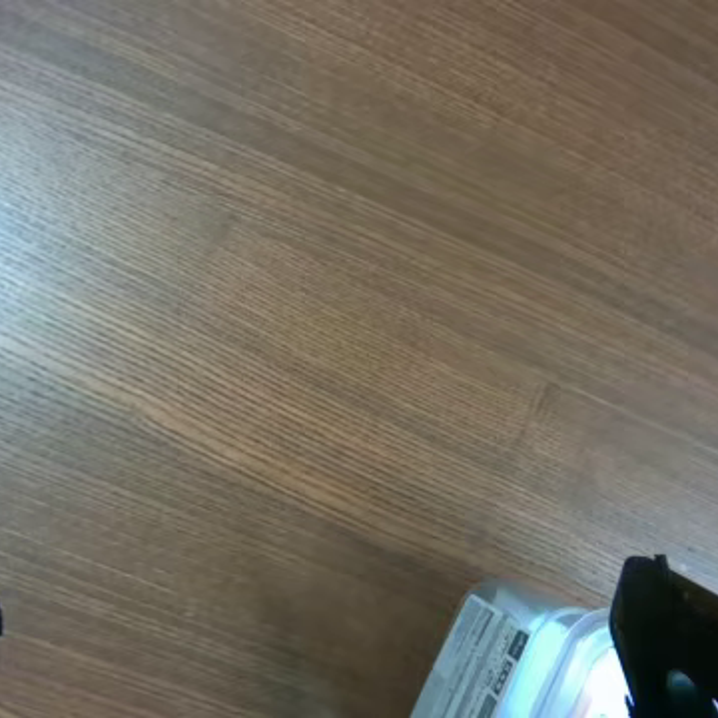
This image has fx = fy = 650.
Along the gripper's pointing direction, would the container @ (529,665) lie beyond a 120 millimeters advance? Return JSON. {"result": false}
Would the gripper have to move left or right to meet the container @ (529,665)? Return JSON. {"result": "right"}
